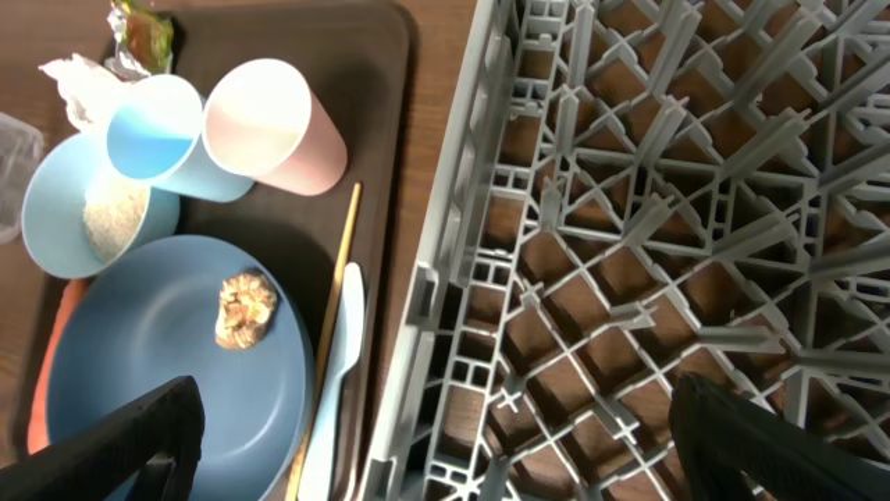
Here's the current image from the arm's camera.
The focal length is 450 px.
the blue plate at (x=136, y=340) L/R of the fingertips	left
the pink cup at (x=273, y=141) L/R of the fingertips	left
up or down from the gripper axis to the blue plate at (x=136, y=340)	down
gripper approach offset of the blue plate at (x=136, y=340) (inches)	8.5
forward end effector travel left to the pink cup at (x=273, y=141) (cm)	26.2
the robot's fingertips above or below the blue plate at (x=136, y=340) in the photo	below
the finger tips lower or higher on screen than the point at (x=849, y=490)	higher
